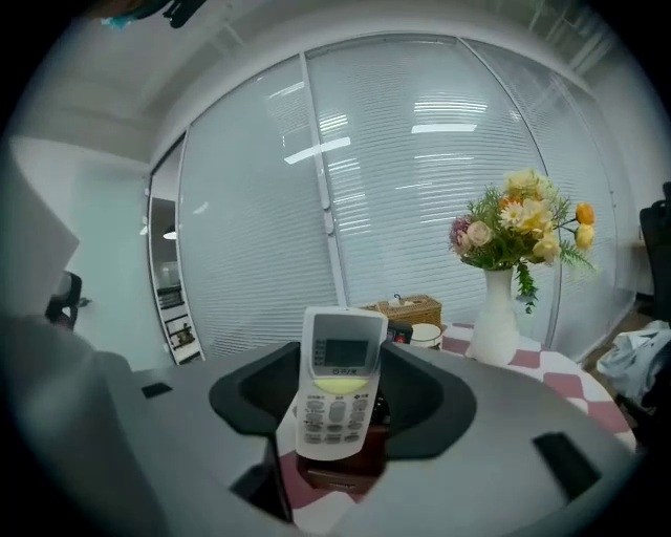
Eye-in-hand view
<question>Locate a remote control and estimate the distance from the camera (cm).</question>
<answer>(336, 383), 9.9 cm</answer>
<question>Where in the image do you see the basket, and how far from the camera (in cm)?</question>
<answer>(411, 312), 39.2 cm</answer>
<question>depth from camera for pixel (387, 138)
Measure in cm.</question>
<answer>I'd estimate 50.2 cm.</answer>
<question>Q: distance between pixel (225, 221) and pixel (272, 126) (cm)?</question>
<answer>My estimate is 54.0 cm.</answer>
